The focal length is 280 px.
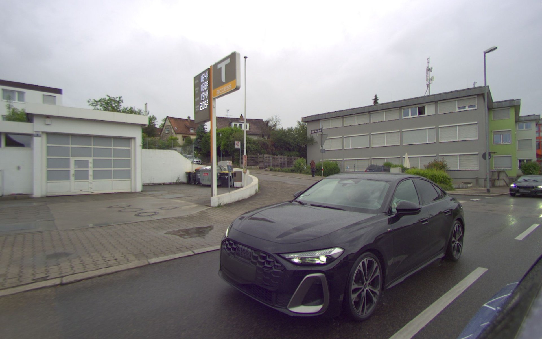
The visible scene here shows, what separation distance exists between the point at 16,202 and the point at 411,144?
36.8 meters

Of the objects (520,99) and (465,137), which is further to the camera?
(520,99)

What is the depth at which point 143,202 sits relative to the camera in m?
11.1

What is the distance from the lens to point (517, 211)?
34.6 feet

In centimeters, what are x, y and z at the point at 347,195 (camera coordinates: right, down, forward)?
(143, 51, 500)

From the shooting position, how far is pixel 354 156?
1564 inches

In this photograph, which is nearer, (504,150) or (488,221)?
(488,221)

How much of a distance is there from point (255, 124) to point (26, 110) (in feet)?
139

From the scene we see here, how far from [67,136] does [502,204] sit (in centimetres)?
2161

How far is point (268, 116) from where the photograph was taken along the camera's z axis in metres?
45.8

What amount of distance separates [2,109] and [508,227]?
4145cm

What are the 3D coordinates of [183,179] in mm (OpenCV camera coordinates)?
(-7404, 1104, 24750)

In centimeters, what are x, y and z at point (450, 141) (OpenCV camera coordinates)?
(2096, -275, 3207)

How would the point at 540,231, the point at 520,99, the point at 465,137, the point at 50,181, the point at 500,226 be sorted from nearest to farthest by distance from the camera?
1. the point at 540,231
2. the point at 500,226
3. the point at 50,181
4. the point at 465,137
5. the point at 520,99

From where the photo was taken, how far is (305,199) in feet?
15.3

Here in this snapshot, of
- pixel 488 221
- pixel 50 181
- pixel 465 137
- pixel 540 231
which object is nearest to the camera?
pixel 540 231

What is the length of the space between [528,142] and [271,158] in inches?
1703

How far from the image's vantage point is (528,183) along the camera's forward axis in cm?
1886

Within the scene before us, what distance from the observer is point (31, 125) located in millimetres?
13873

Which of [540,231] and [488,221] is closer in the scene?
[540,231]

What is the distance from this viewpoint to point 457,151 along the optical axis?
3163cm

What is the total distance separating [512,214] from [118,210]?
44.2 ft

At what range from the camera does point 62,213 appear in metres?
8.82
